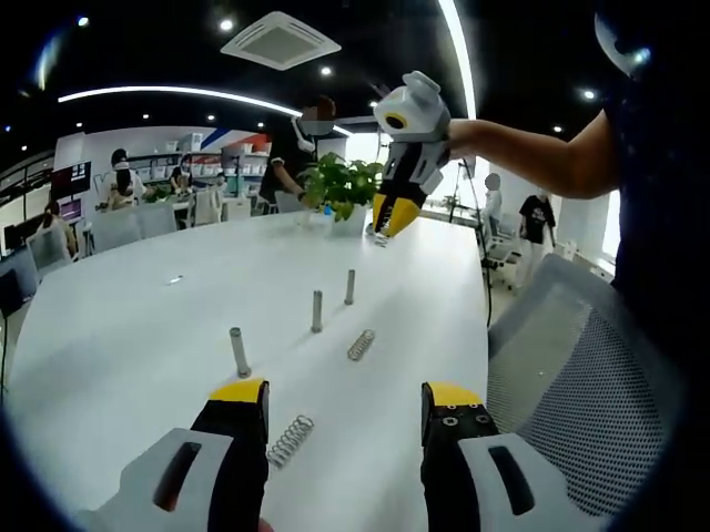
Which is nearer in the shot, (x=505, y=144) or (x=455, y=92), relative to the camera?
(x=505, y=144)

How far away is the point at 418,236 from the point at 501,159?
0.779 meters

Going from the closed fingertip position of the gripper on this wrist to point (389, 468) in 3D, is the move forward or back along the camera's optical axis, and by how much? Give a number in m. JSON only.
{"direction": "forward", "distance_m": 0.019}

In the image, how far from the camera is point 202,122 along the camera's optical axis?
3.581 metres

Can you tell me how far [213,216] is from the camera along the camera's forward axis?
243.4cm

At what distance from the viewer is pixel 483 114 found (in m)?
3.082

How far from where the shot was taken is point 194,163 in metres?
3.833

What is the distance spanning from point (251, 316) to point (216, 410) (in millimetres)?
277

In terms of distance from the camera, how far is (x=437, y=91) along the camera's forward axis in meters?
0.187

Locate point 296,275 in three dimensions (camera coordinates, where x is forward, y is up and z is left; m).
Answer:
(0.492, -0.003, 0.114)

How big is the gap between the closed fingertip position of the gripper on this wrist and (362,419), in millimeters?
100

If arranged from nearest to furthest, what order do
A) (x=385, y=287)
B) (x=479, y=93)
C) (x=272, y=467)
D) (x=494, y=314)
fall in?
(x=272, y=467) < (x=385, y=287) < (x=494, y=314) < (x=479, y=93)

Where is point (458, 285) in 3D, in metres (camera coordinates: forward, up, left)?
(0.507, -0.026, -0.253)

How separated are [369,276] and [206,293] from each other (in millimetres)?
341

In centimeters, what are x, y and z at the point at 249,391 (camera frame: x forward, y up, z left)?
(8.8, -5.2, 4.5)

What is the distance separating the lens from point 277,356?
0.834 ft

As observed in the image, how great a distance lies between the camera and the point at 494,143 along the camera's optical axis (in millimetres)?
242

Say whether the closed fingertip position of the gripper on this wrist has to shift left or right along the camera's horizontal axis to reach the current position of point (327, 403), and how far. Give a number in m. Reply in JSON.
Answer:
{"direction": "left", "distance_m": 0.025}

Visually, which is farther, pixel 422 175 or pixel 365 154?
pixel 365 154

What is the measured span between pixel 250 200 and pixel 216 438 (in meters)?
3.506

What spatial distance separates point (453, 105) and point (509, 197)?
208.6cm

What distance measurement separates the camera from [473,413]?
70 millimetres

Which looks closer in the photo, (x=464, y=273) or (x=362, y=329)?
(x=362, y=329)

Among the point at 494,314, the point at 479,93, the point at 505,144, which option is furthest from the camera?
the point at 479,93

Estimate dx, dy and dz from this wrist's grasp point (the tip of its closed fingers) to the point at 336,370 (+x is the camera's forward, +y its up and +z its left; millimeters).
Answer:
(128, -48, 19)

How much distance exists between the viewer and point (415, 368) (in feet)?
0.826

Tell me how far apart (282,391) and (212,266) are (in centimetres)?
42.2
